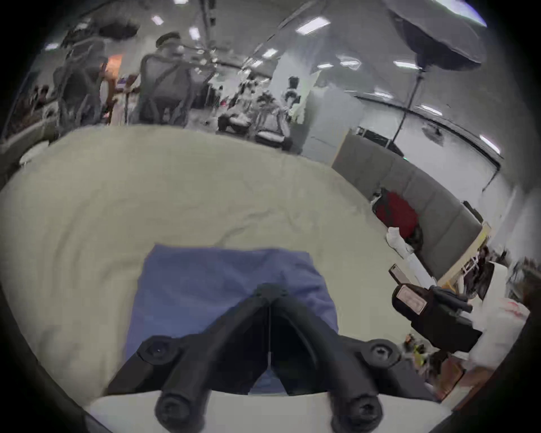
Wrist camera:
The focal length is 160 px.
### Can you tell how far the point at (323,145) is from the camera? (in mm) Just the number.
3007

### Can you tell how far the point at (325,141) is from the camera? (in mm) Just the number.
2951

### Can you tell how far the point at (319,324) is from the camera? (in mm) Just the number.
62

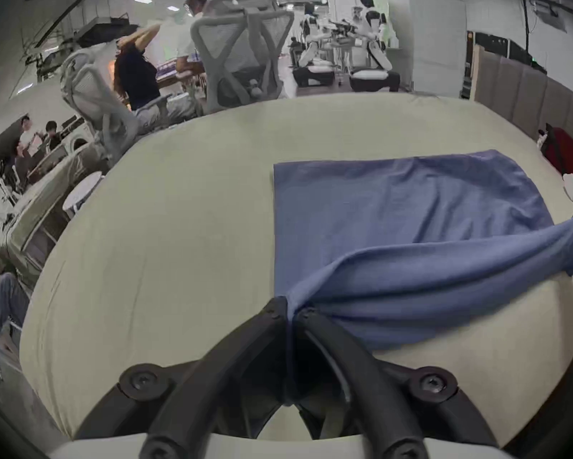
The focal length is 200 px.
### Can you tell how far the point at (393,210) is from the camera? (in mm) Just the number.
289

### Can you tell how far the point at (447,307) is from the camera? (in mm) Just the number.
157

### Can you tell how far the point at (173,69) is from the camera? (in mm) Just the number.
1239

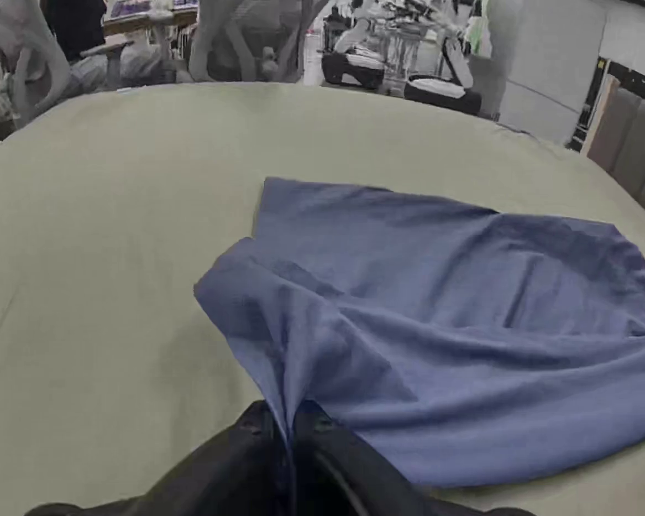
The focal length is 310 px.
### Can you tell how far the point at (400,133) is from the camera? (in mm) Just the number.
617

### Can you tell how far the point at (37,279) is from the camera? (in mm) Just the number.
214

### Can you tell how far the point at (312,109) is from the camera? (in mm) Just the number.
660

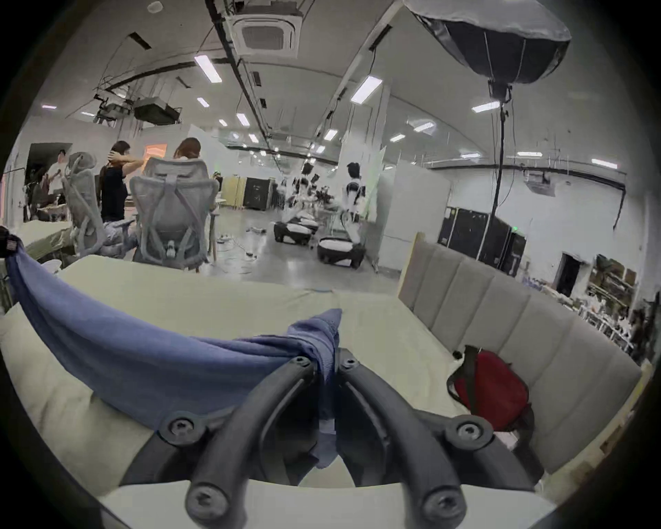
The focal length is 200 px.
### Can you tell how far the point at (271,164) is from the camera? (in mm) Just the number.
6780

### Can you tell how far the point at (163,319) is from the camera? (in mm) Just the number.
467

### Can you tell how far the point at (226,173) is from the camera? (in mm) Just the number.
6140

